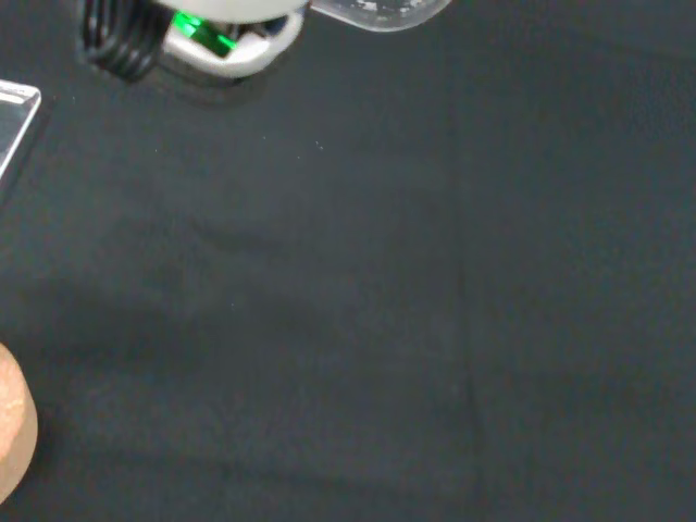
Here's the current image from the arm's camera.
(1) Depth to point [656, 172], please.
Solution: Somewhere near 48.3 cm.
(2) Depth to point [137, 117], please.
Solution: Somewhere near 39.7 cm.
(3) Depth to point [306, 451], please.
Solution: Somewhere near 30.4 cm.
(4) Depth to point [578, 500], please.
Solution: Somewhere near 32.2 cm.
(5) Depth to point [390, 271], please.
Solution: Somewhere near 37.5 cm.
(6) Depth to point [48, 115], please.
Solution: Somewhere near 38.3 cm.
